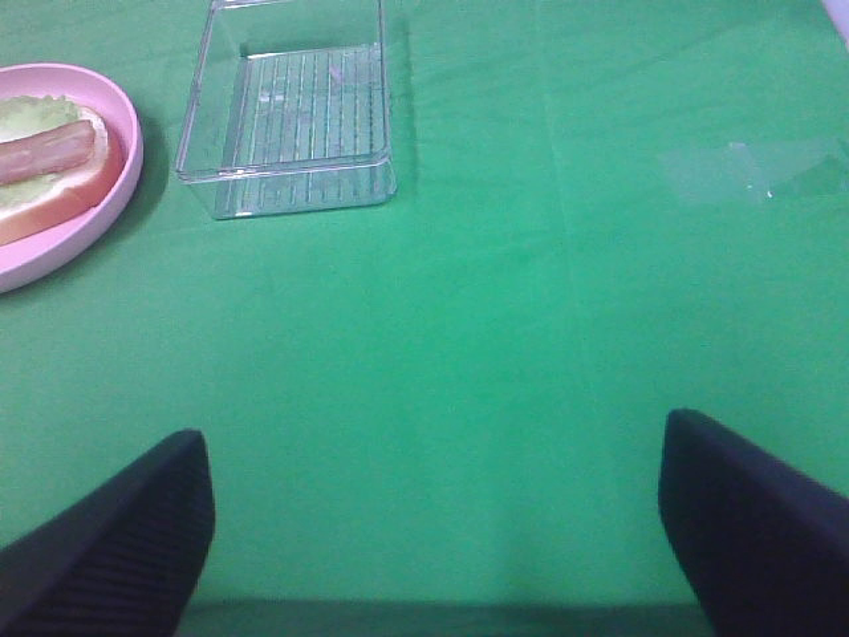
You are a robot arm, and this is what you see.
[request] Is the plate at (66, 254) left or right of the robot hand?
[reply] left
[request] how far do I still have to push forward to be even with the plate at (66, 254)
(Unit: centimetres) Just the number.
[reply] 29.9
